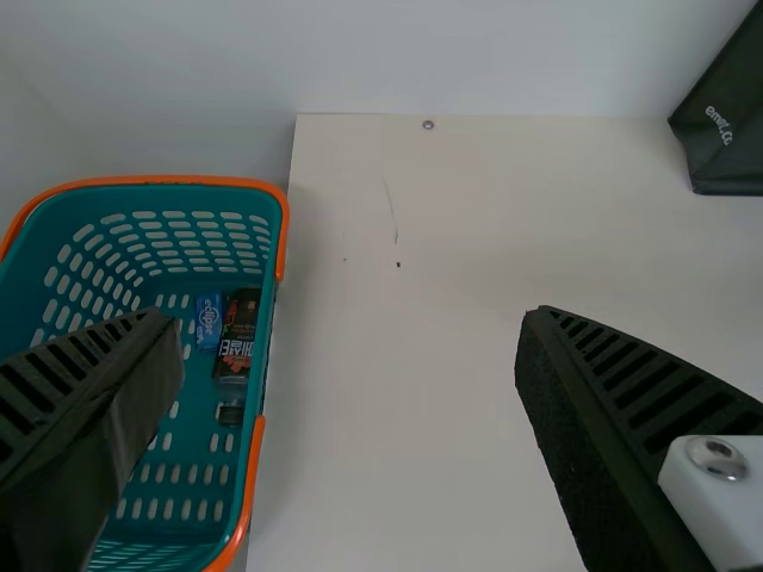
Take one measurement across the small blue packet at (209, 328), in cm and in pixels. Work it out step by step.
True size ~ 7.5 cm
Opposite edges: (209, 293), (209, 350)
Apparent size = 350 - 293 = 57 px
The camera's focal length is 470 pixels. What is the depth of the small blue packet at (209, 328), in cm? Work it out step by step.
Distance = focal length * true size / apparent size = 470 * 7.5 / 57 = 61.8 cm
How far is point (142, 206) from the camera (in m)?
0.52
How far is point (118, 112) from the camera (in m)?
0.59
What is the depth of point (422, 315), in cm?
47.7
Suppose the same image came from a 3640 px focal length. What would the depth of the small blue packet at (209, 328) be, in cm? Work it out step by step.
Distance = focal length * true size / apparent size = 3640 * 7.5 / 57 = 478.9 cm
